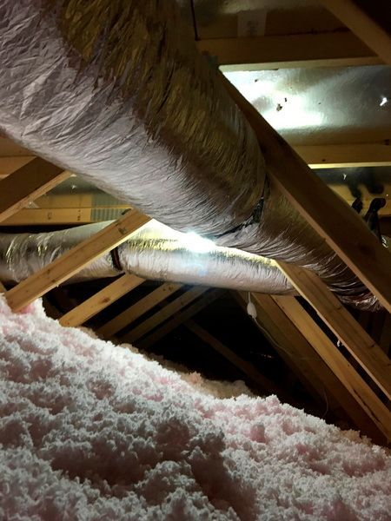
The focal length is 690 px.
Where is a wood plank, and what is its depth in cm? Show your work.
Location: (289, 51)
Endpoints: (201, 51), (371, 51)
Size in pixels = 371 − 201 = 170 px
Actual size ≈ 75.0 cm
Depth = focal length × actual size ÷ size in pixels = 690 × 75.0 ÷ 170 = 304.4 cm
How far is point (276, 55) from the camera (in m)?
3.026
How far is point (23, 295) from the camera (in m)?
4.264
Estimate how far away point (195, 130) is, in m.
2.543
